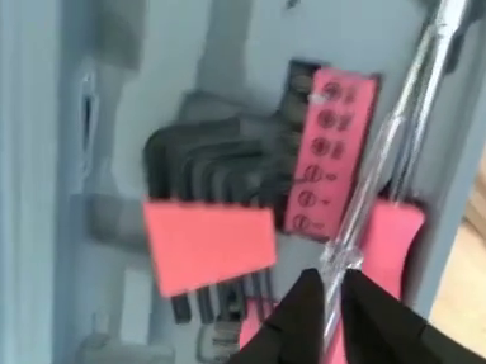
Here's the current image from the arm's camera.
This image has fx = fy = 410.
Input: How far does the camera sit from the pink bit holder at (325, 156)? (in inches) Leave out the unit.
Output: 5.0
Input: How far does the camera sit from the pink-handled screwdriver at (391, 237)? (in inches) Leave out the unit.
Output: 5.0
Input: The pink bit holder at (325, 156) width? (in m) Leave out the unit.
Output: 0.019
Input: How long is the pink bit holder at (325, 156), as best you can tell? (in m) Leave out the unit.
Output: 0.052
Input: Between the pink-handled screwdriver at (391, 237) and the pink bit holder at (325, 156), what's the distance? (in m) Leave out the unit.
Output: 0.032
